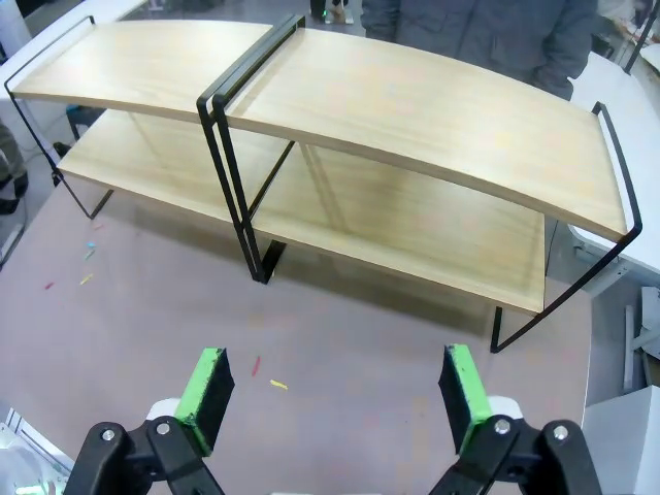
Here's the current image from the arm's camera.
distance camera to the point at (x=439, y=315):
58.9 cm
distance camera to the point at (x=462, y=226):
48.1 cm
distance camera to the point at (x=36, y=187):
173.3 cm
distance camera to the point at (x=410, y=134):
30.7 cm
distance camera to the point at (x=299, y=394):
52.3 cm
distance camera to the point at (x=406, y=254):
45.7 cm
